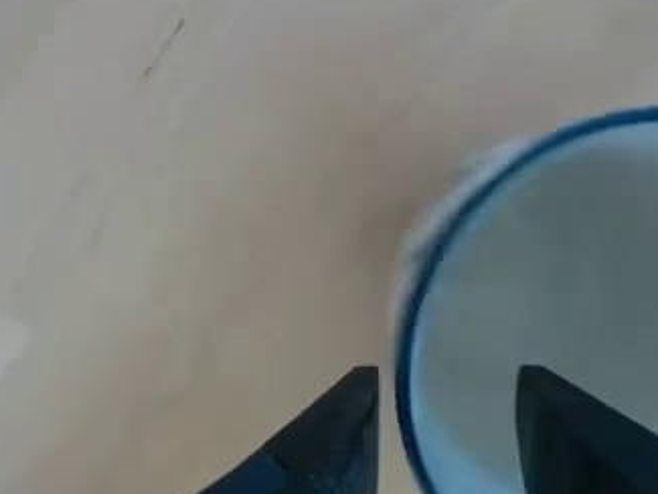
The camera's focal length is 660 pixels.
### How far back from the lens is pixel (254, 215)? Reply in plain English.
The depth is 0.205 metres.

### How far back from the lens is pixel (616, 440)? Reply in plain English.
Its depth is about 0.073 metres.

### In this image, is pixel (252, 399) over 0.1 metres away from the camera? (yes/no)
yes

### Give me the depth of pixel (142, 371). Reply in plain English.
Close to 0.213 metres.

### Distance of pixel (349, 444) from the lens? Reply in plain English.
0.074 metres or so.

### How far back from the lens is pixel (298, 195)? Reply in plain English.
About 0.204 metres.

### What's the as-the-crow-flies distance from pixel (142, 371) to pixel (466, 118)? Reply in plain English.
Around 0.129 metres, point to point.

